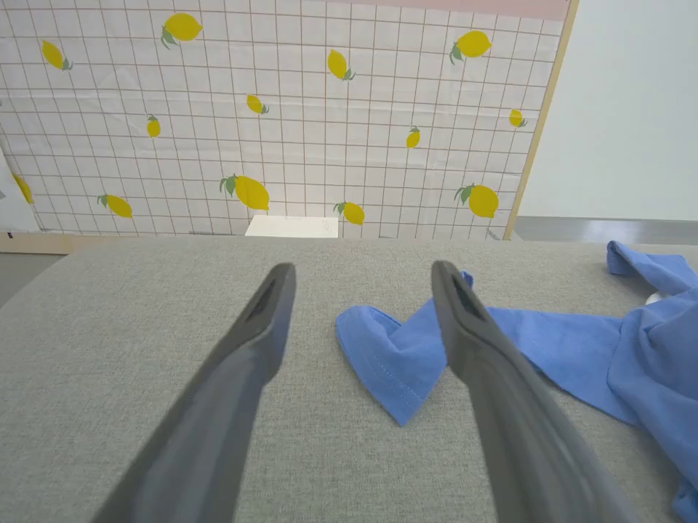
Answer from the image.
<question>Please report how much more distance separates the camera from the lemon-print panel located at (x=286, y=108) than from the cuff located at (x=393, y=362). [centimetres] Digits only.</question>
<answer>57.2</answer>
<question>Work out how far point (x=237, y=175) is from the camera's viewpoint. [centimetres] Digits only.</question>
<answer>88.6</answer>
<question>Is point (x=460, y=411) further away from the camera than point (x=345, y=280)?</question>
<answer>nope</answer>
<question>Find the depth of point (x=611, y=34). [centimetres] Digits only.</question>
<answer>89.1</answer>
